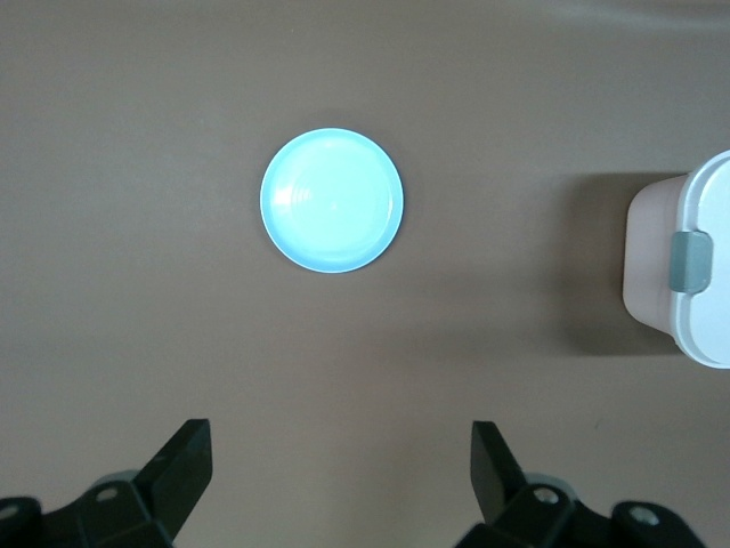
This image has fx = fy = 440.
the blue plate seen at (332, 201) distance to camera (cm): 59
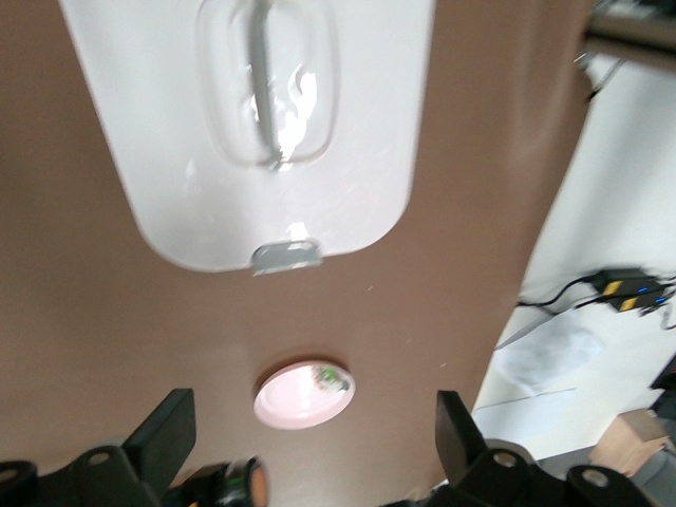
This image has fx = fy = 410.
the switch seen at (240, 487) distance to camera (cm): 26
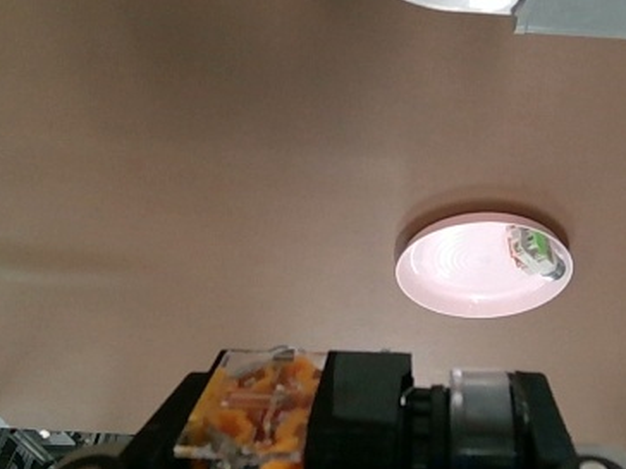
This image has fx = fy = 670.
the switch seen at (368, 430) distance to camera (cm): 12
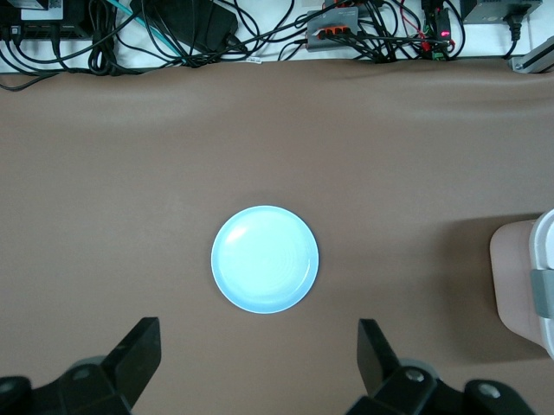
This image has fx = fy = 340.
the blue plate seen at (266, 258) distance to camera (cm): 59
